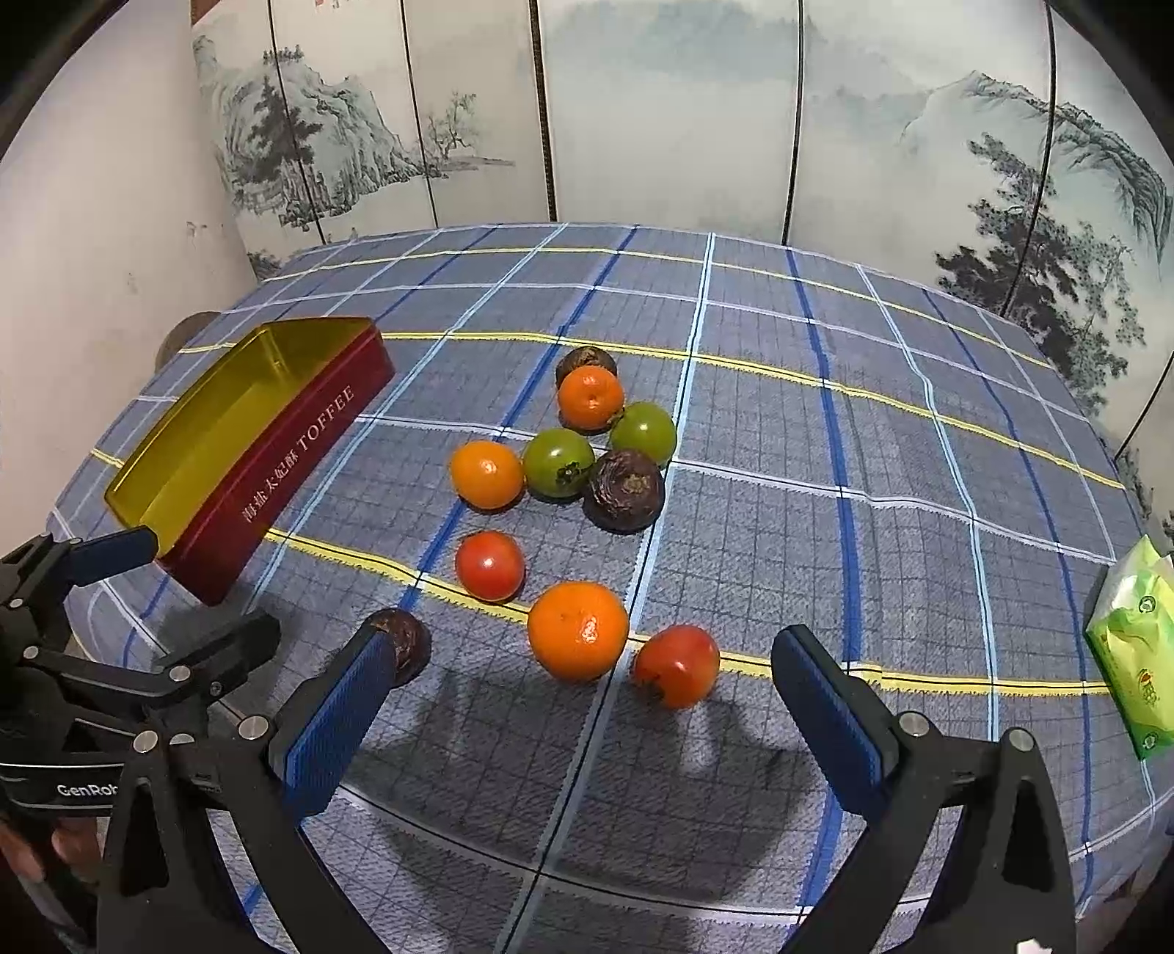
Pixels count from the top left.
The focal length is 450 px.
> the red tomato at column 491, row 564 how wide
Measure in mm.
31 mm
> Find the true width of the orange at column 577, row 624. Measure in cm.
3.8 cm
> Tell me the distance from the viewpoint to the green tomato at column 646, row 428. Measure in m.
0.227 m
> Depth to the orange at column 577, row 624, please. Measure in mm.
161 mm
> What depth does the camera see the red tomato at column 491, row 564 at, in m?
0.188 m
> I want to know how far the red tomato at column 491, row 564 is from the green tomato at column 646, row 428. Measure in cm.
10.3 cm
